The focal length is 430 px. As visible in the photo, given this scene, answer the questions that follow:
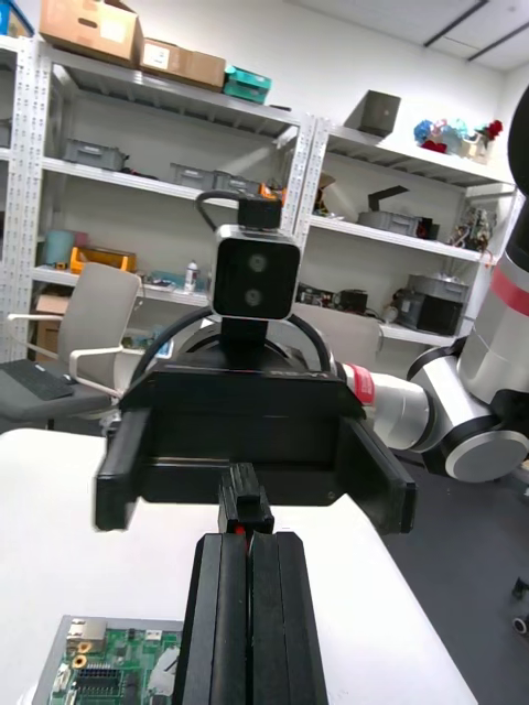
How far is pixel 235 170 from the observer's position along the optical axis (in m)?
2.617

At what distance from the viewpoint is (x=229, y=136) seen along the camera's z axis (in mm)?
2565

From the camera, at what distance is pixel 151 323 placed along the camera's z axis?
104.67 inches

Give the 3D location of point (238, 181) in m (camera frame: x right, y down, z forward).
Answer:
(-0.126, -0.966, 2.451)

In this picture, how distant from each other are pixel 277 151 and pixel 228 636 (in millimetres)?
2848

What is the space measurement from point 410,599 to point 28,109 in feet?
8.276

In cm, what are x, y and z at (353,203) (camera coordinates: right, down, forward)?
(59.3, -94.9, 276.9)

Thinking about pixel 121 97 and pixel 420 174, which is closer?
pixel 121 97

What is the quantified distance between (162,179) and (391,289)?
1662mm

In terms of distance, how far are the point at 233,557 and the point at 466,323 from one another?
3.035 meters

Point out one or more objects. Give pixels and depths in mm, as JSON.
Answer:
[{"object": "plug", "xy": [245, 509], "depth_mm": 116}]

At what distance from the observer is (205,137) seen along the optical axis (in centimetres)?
254.7

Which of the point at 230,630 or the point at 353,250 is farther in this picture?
the point at 353,250

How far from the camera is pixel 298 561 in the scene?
0.093 metres

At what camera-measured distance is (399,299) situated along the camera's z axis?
9.691ft

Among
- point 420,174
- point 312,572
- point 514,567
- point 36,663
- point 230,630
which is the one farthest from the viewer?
point 420,174

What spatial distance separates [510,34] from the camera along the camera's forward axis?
2.464 metres

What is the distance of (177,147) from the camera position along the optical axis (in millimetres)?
2537
